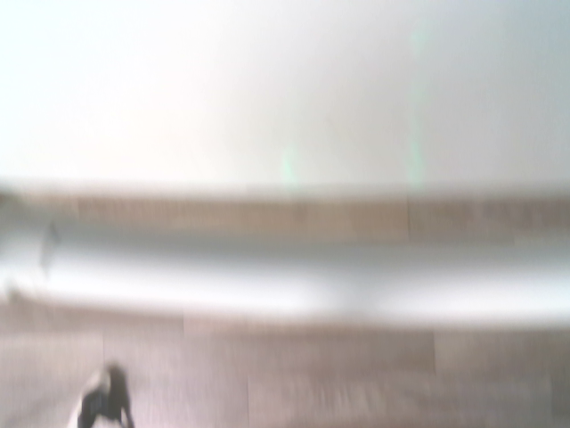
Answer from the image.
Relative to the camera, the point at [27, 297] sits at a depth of 84 centimeters.
